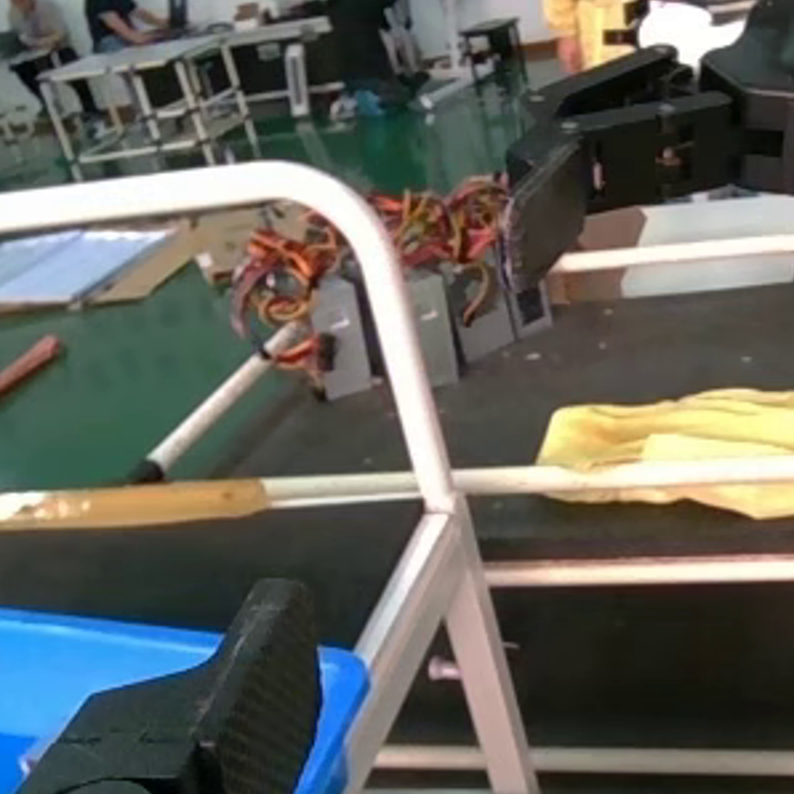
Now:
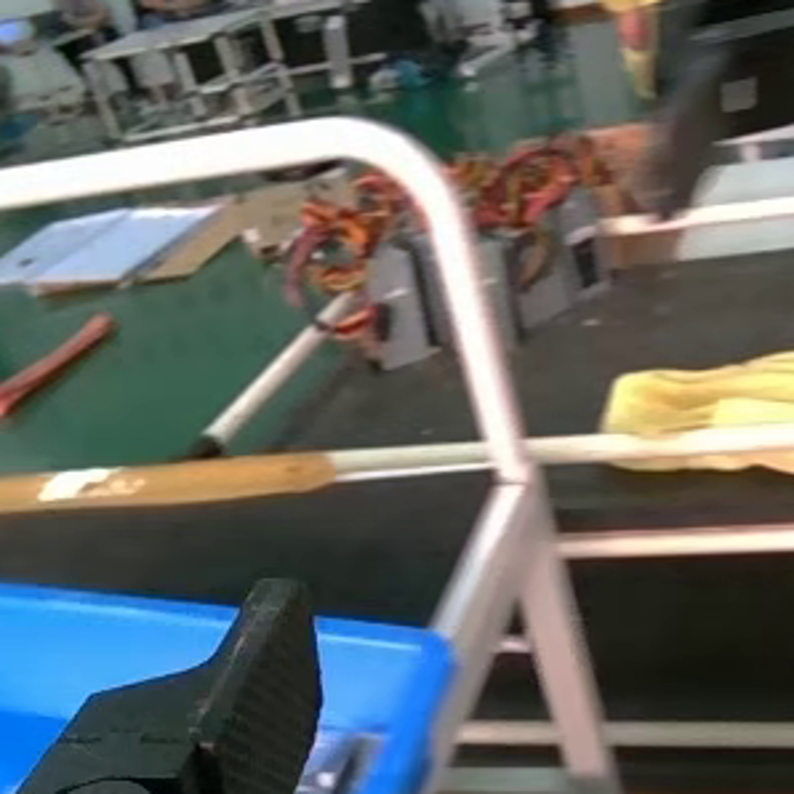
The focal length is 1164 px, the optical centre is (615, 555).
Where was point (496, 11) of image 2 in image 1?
[456, 45]
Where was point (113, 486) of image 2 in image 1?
[54, 508]
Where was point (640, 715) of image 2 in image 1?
[565, 741]
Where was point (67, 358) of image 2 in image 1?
[14, 379]
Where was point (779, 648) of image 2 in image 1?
[711, 677]
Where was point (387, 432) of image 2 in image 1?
[329, 460]
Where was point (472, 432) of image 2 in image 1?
[405, 463]
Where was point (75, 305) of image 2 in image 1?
[24, 325]
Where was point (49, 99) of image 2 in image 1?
[3, 118]
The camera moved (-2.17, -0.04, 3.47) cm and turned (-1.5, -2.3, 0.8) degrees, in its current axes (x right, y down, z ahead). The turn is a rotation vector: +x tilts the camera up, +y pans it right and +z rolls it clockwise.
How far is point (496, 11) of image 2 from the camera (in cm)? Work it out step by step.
Match in image 1: (456, 45)
Lens distortion: small
With the camera's turn undone = (456, 45) rotated by (1.5, 2.3, -0.8) degrees = (494, 13)
Shift in x = 494 - 496 = -2 px, too small to triangulate
Depth ≈ 549.5 cm
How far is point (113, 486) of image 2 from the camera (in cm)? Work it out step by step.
Match in image 1: (54, 508)
Lens distortion: small
With the camera's turn undone = (54, 508) rotated by (1.5, 2.3, -0.8) degrees = (109, 486)
Shift in x = 109 - 113 = -4 px, too small to triangulate
Depth ≈ 86.3 cm
